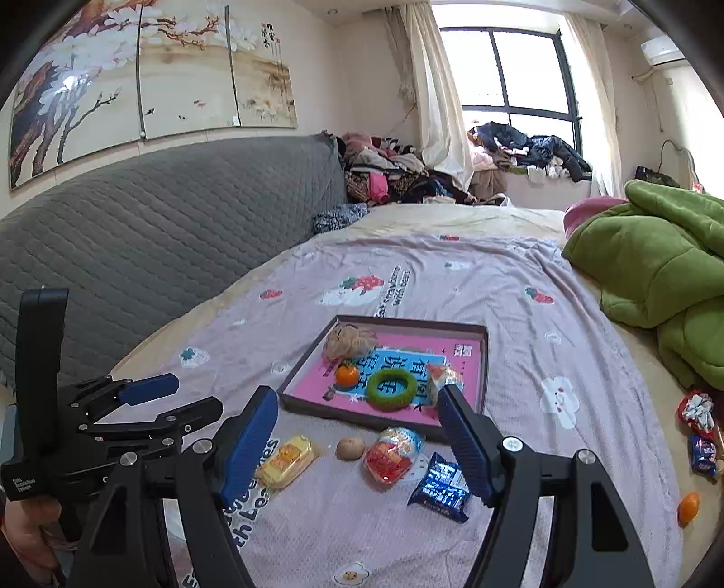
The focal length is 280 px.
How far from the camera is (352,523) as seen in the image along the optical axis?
0.233 meters

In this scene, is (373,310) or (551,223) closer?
(373,310)

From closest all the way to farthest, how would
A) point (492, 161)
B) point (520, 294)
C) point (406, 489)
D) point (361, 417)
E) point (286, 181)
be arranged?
1. point (406, 489)
2. point (361, 417)
3. point (520, 294)
4. point (286, 181)
5. point (492, 161)

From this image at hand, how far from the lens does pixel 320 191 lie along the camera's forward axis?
1.498m

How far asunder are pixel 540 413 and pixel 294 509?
339 mm

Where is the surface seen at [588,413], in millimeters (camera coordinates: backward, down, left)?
(-275, 137, -323)

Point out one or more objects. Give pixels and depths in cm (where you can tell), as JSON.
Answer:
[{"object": "walnut", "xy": [350, 448], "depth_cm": 30.8}, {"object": "shallow box tray", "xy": [484, 358], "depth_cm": 41.2}, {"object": "blue biscuit pack", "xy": [441, 486], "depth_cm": 24.5}, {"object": "yellow snack pack", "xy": [285, 462], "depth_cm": 29.7}, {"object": "red-and-clear egg pack", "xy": [392, 455]}]

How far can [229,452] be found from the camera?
72mm

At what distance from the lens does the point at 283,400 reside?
1.362 ft

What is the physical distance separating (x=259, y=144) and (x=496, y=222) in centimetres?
121.5

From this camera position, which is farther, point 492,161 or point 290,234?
point 492,161

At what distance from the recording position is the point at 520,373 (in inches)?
15.12

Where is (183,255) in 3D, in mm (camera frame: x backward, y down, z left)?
(-778, -202, 584)

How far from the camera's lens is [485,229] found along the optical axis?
1.051 meters

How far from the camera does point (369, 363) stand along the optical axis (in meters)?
0.473

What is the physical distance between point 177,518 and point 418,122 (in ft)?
9.634

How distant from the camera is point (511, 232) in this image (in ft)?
3.231

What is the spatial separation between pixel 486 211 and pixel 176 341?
4.951ft
